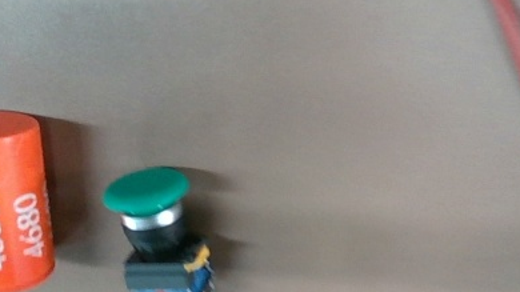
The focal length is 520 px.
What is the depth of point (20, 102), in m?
0.251
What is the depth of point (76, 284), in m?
0.295
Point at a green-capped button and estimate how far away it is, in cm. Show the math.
Location: (143, 192)
Edges: (110, 208), (182, 175)
Span in pixels = sqrt((182 - 110)^2 + (208 - 175)^2) = 79 px
Actual span ≈ 3.7 cm
Depth = focal length * actual span / span in pixels = 520 * 3.7 / 79 = 24.4 cm
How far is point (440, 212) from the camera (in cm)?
24.4
